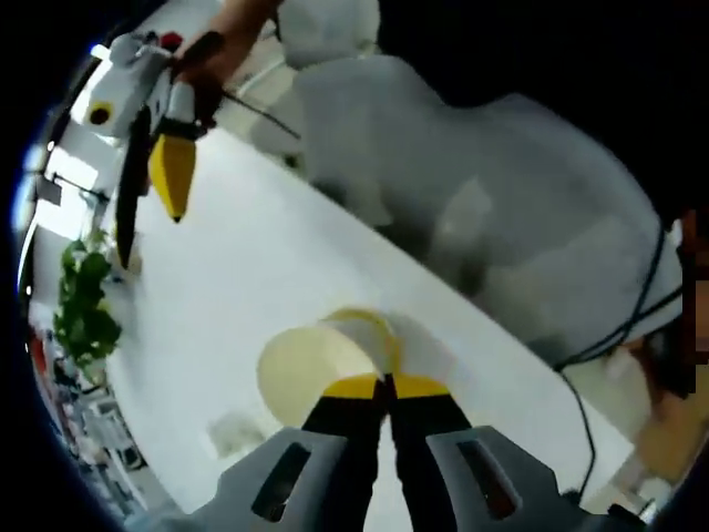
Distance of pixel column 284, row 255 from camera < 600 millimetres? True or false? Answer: true
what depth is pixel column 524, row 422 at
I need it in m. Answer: 0.196 metres
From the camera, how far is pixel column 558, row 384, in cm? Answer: 19.5 centimetres
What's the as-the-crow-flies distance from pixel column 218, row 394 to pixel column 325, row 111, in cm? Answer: 42.1 centimetres
